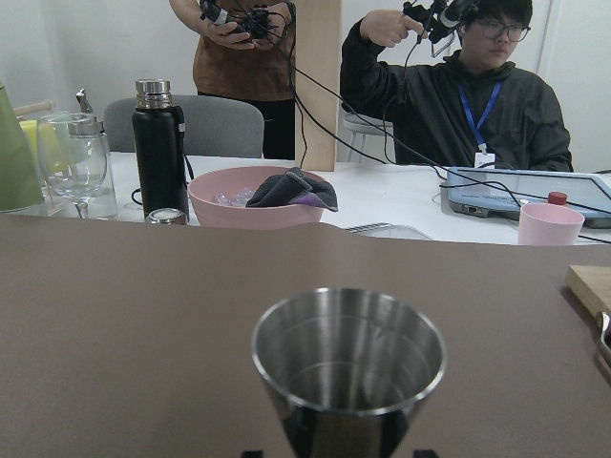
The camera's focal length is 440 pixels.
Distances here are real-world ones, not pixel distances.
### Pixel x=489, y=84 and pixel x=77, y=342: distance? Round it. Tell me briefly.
Looks like 131 cm.

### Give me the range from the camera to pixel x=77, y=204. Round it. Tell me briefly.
57 cm or so.

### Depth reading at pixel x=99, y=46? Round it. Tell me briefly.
Approximately 224 cm.

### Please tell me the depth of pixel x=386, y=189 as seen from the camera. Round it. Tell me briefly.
Roughly 93 cm from the viewpoint.

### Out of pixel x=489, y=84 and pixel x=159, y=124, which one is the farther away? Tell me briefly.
Pixel x=489, y=84 is more distant.

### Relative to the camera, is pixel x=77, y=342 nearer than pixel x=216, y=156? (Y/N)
Y

